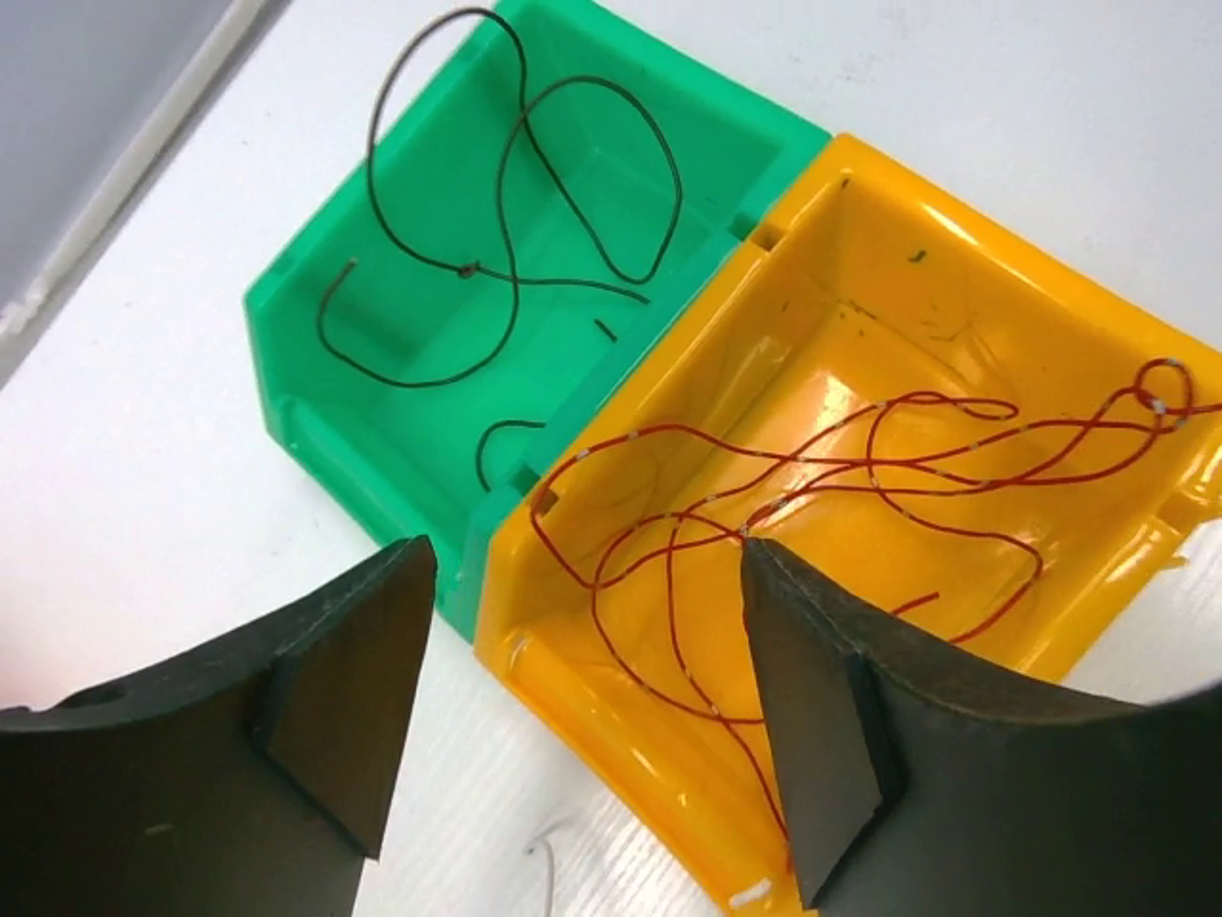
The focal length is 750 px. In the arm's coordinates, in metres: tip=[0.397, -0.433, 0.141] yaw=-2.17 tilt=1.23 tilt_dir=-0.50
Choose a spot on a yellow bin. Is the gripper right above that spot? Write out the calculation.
Yellow bin: at (875, 291)
Going straight down, the gripper lands at: (689, 617)
Error right in the picture ≈ 0.068 m
Error up in the picture ≈ 0.091 m
Picture right, in the arm's axes = (cos(yaw), sin(yaw)) = (cos(-2.17), sin(-2.17)) = (-0.564, -0.826)
Picture up, in the arm's axes = (-sin(yaw), cos(yaw)) = (0.826, -0.564)
Move = error right × picture right + error up × picture up = 0.068 × (-0.564, -0.826) + 0.091 × (0.826, -0.564) = (0.037, -0.107) m
New position = tip + move = (0.397, -0.433) + (0.037, -0.107) = (0.434, -0.540) m
Distance to move = √(0.037² + (-0.107)²) = 0.113 m
Lined up (within 0.02 m)? 0.113 ≥ 0.02, so no
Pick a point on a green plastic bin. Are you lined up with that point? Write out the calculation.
Green plastic bin: at (392, 453)
Going straight down, the gripper lands at: (689, 617)
Error right in the picture ≈ -0.102 m
Error up in the picture ≈ 0.060 m
Picture right, in the arm's axes = (cos(yaw), sin(yaw)) = (cos(-2.17), sin(-2.17)) = (-0.564, -0.826)
Picture up, in the arm's axes = (-sin(yaw), cos(yaw)) = (0.826, -0.564)
Move = error right × picture right + error up × picture up = -0.102 × (-0.564, -0.826) + 0.060 × (0.826, -0.564) = (0.107, 0.050) m
New position = tip + move = (0.397, -0.433) + (0.107, 0.050) = (0.504, -0.383) m
Distance to move = √(0.107² + 0.050²) = 0.118 m
Lined up (within 0.02 m)? 0.118 ≥ 0.02, so no
